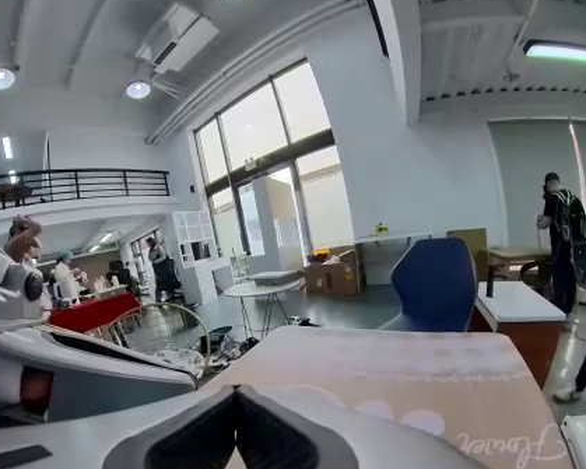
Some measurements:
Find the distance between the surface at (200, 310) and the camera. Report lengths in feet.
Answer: 10.3
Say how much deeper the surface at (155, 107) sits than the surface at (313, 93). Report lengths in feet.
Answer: 4.0
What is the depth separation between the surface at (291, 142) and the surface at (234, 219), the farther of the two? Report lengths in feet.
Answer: 2.3
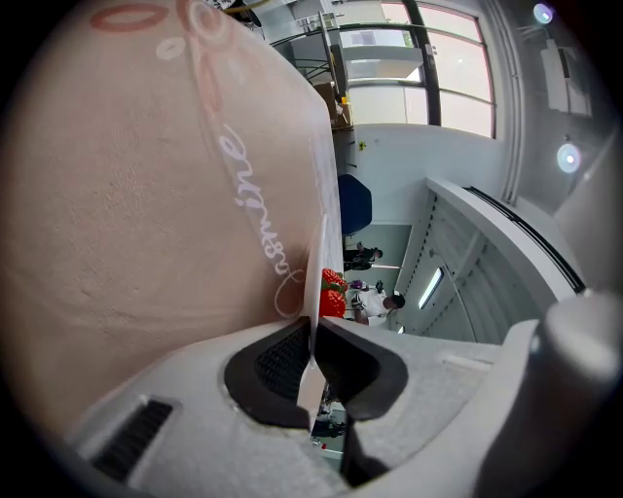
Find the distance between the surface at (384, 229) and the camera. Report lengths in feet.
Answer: 12.3
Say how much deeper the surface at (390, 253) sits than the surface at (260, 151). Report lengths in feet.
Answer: 13.3
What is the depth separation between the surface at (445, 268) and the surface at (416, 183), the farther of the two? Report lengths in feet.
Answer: 1.6
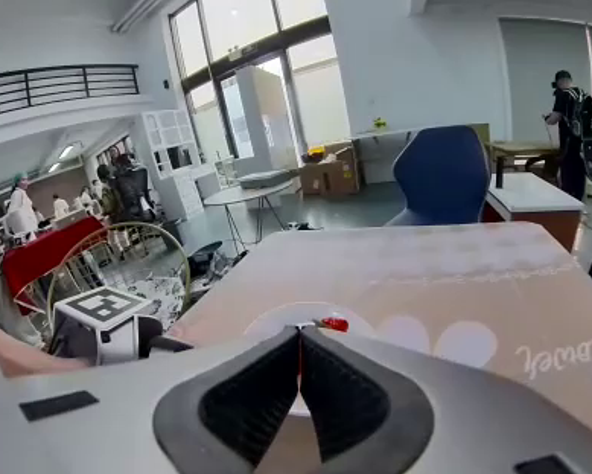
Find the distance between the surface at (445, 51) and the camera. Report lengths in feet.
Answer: 7.1
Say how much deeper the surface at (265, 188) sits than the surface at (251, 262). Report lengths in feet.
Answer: 2.3
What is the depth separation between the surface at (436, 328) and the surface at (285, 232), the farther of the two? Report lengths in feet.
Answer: 1.2
